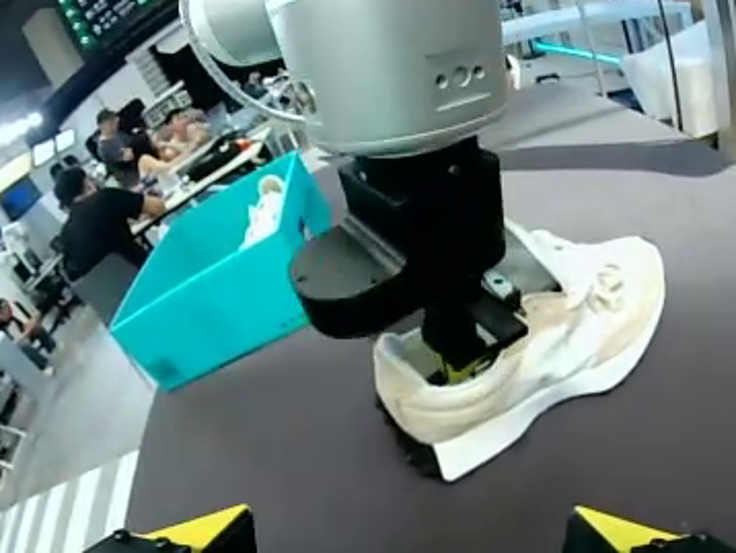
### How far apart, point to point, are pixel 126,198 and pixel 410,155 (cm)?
209.1 cm

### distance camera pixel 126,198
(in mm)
1868 mm

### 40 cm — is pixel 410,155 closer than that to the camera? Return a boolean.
true

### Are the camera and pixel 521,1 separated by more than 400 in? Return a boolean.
false

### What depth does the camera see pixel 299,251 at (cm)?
24.4 cm

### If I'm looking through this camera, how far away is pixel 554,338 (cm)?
28.8 cm

